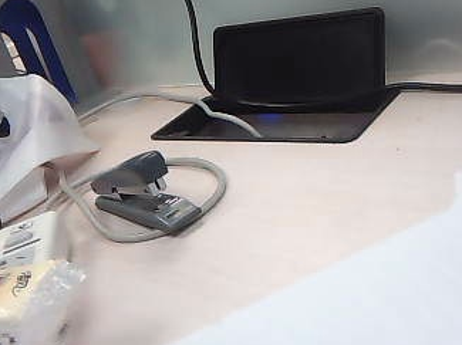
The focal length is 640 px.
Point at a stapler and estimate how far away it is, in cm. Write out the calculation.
Position in the image: (130, 189)
Opposite edges: (118, 164), (165, 232)
Apparent span = sqrt((165 - 118)**2 + (232 - 164)**2) = 83 px
Real span ~ 6.9 cm
Distance from the camera = focal length * real span / apparent span = 640 * 6.9 / 83 = 53.2 cm
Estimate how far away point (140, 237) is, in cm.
51.8
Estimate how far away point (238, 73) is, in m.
0.744
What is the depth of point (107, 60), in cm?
93.7
